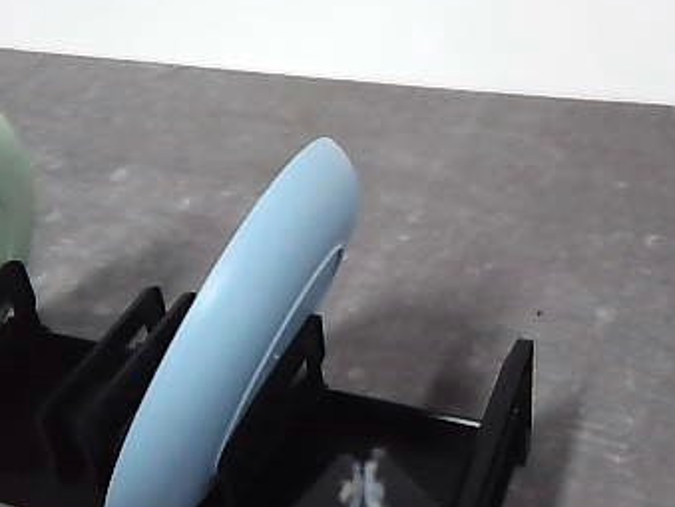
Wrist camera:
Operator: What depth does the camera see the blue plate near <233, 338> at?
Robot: 32.6 centimetres
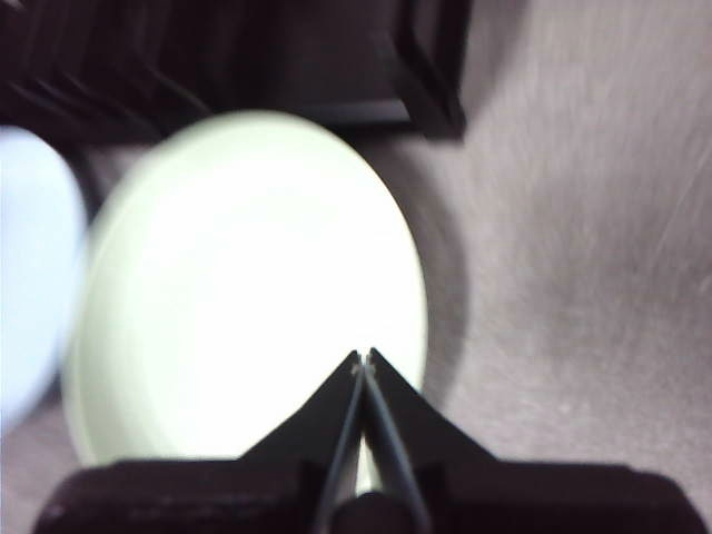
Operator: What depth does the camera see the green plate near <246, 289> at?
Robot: 25.6 centimetres
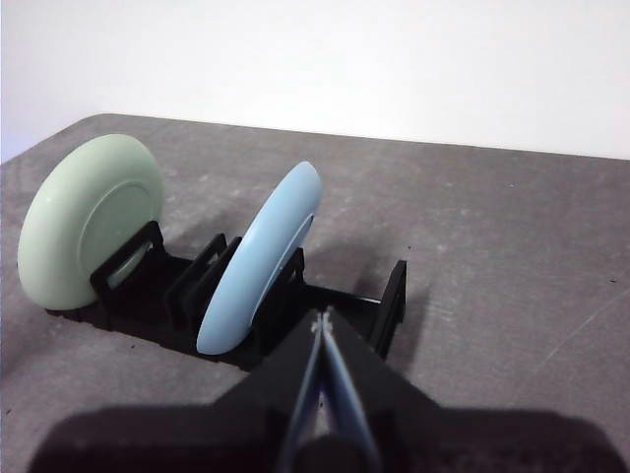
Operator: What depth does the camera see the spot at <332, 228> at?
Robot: 61.4 centimetres
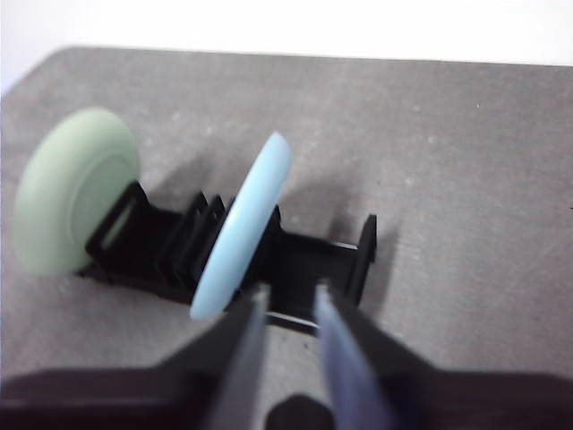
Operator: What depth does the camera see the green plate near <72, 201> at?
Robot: 40.6 centimetres
